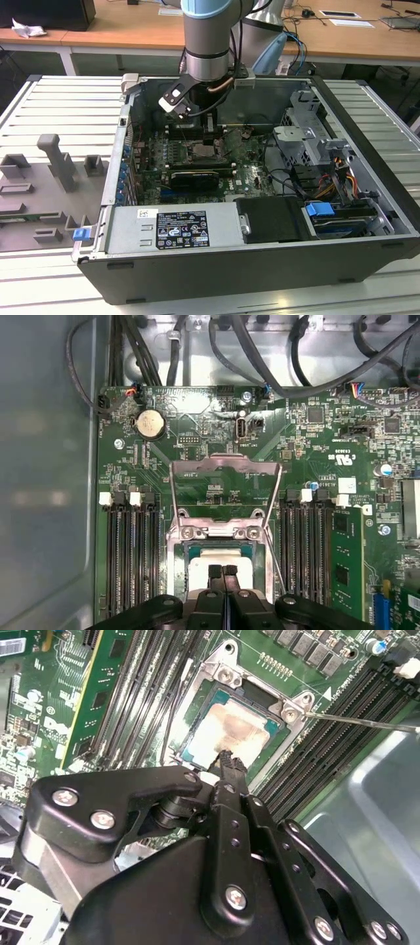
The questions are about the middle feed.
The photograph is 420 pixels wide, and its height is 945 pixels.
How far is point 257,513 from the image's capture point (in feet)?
0.620

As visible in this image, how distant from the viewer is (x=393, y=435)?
0.635ft

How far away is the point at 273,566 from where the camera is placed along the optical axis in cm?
18.6

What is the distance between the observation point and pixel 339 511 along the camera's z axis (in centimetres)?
17.3

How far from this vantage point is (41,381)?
130 millimetres

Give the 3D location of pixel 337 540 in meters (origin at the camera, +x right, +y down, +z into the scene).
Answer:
(0.087, 0.044, 0.174)

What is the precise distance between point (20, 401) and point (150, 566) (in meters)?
0.128

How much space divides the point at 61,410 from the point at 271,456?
5.54 inches

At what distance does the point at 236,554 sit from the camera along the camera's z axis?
0.591ft

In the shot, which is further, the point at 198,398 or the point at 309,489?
the point at 198,398

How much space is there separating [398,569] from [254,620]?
0.520 feet

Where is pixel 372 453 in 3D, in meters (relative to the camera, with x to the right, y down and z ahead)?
(0.123, -0.017, 0.193)

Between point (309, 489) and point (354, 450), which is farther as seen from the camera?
point (354, 450)

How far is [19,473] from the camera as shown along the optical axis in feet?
0.375

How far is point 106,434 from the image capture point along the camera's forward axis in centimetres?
19.3

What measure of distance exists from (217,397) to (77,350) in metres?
0.099

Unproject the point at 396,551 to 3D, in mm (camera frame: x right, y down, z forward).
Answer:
(138, 55, 188)

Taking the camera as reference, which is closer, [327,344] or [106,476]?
[106,476]

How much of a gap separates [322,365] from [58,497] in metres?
0.215

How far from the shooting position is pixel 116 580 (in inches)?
7.27

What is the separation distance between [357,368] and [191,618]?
0.636ft
